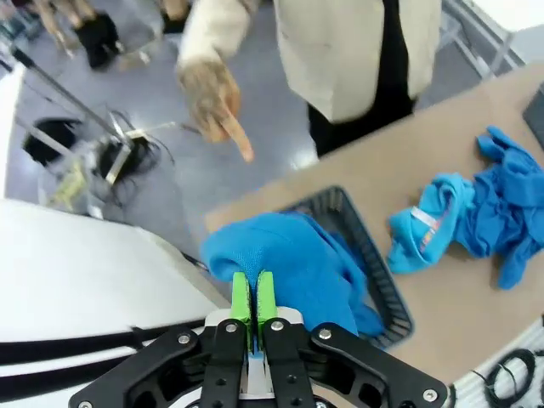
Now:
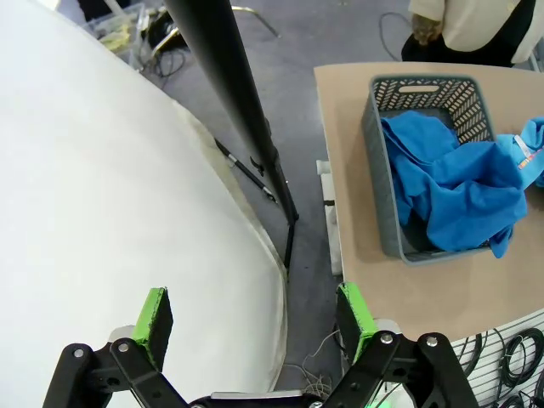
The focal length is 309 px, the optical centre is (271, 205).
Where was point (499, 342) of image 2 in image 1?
[478, 378]
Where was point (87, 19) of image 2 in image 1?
[44, 164]
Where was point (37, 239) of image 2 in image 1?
out of view
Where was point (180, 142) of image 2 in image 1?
[148, 275]
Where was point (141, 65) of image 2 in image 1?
[101, 201]
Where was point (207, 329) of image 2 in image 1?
out of view
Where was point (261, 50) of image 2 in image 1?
[199, 155]
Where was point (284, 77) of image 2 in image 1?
[226, 175]
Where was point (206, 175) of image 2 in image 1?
[179, 297]
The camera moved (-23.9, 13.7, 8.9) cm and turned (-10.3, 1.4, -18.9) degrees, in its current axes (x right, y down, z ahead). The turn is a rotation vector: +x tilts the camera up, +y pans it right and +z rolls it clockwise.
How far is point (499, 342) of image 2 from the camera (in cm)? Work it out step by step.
Same point in image 1: (478, 378)
Lens distortion: too large to triangulate
Depth by eye ~ 60.7 cm
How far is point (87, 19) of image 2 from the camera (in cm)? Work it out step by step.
Same point in image 1: (44, 164)
Lens distortion: too large to triangulate
Depth by eye ~ 164.8 cm
